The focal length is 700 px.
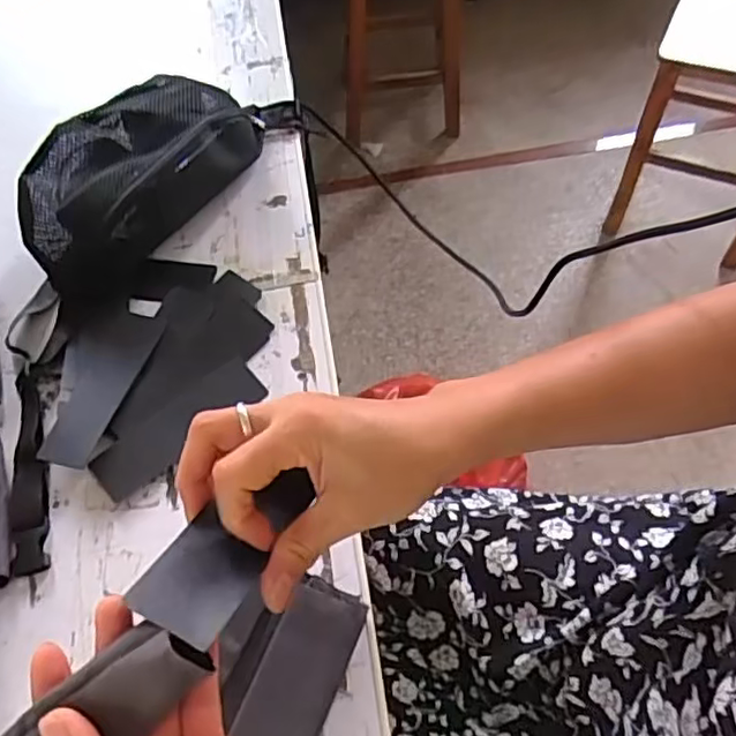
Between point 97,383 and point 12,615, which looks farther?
point 97,383

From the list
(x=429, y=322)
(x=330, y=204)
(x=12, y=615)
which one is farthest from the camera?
(x=330, y=204)

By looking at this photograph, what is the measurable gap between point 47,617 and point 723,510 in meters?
0.488

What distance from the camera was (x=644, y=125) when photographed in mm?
1356

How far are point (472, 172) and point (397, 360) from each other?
561mm

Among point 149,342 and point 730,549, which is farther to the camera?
point 149,342

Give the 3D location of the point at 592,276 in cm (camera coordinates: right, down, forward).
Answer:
(49.3, -20.6, 156.7)

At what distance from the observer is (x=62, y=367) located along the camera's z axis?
0.597 m

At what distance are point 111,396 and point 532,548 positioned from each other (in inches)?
14.71

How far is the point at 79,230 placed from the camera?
2.104 ft

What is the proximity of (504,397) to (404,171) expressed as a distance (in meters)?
1.471

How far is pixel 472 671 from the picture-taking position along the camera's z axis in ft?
1.907

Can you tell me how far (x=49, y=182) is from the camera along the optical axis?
610mm

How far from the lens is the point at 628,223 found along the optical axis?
5.381 ft

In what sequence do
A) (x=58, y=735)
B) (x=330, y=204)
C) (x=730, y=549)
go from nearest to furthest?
(x=58, y=735) → (x=730, y=549) → (x=330, y=204)

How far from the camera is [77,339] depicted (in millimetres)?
606

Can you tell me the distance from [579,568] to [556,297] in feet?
3.367

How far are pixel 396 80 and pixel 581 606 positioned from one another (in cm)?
153.2

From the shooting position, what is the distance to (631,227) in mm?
1653

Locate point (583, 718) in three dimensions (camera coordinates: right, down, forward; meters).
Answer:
(0.155, 0.254, 0.528)

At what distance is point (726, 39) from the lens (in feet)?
4.079

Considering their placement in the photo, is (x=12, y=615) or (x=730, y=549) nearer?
(x=730, y=549)

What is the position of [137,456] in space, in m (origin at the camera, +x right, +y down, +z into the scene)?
(-0.186, 0.070, 0.552)
